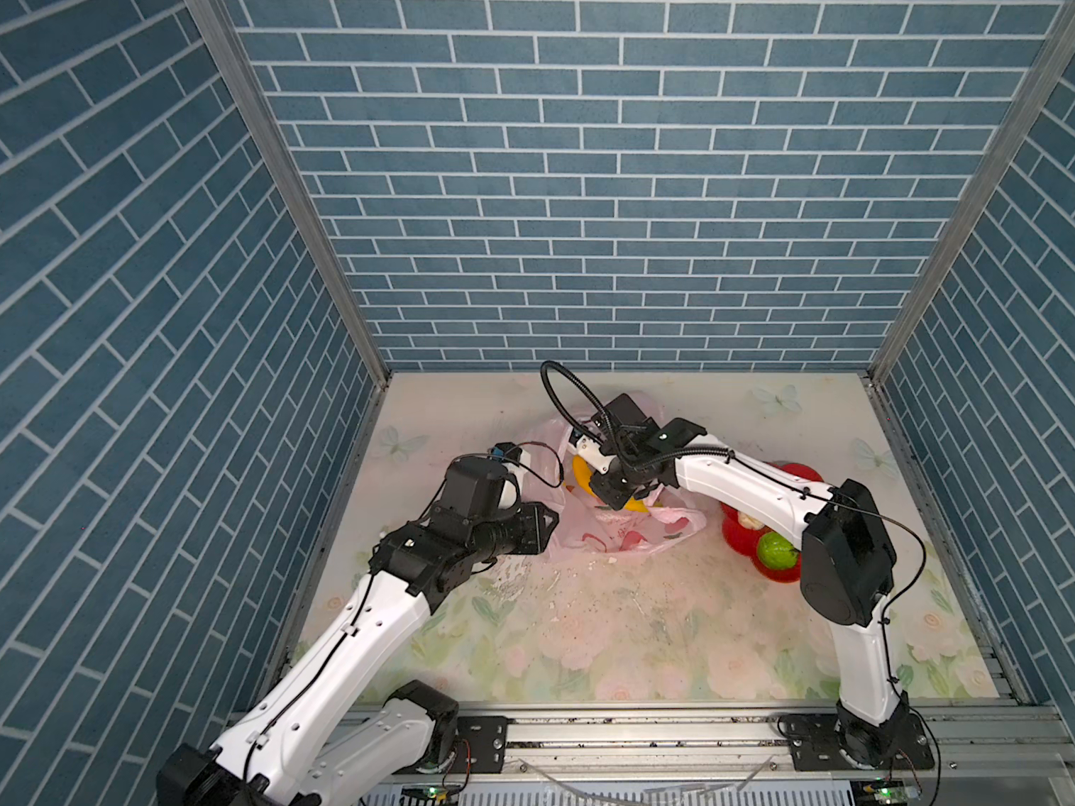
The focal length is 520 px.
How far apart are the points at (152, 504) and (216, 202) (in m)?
0.43
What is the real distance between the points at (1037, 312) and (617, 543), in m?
0.77
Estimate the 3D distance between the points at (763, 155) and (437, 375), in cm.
85.5
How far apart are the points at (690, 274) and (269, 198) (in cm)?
76.3
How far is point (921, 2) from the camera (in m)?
0.73
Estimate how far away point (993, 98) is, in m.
0.82
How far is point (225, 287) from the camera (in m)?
0.76
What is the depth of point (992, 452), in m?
0.90
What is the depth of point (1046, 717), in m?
0.79
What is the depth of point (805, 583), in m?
0.55
